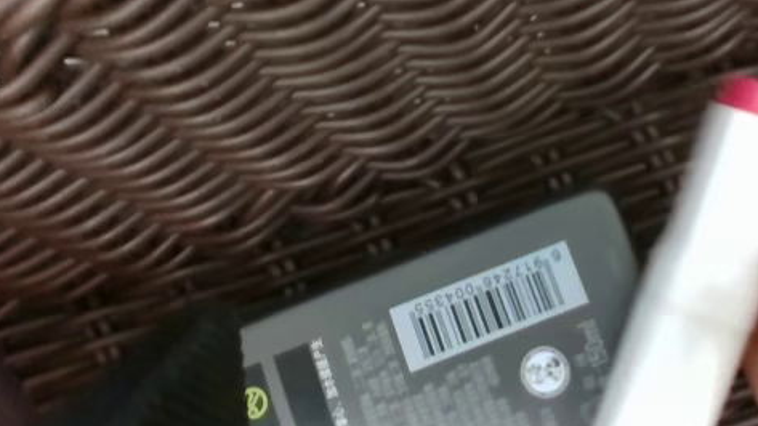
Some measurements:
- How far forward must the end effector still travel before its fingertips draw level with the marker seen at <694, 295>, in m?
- Approx. 0.025 metres.
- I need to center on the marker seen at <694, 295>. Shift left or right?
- That's right.
